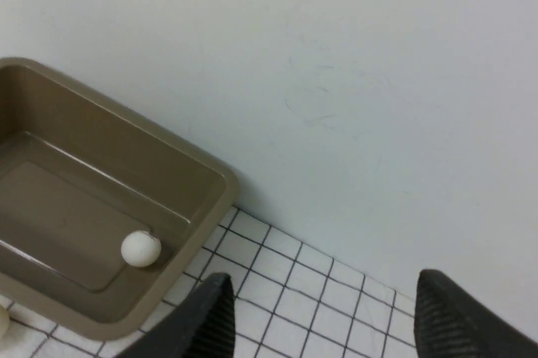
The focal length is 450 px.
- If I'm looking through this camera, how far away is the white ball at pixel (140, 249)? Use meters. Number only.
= 0.474
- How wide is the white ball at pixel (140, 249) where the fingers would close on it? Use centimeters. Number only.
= 3.9
